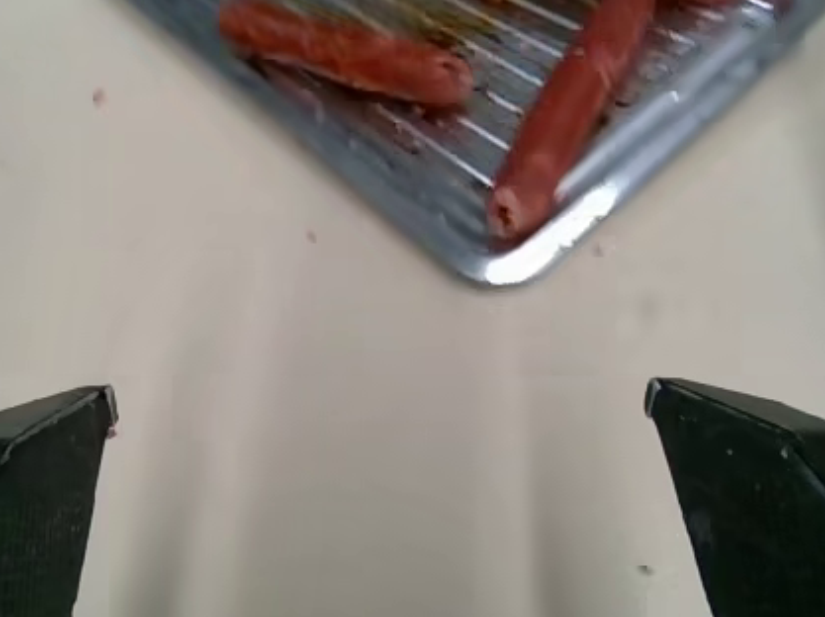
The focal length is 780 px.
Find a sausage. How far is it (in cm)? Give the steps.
Position in the image: (365, 58)
Edge pixels: (337, 81), (353, 24)
Apparent size = sqrt((353 - 337)^2 + (81 - 24)^2) = 59 px
Actual size ≈ 1.9 cm
Depth = focal length * actual size / apparent size = 780 * 1.9 / 59 = 25.1 cm
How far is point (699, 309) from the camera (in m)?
0.20
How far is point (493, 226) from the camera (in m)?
0.21
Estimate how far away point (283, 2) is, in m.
0.28
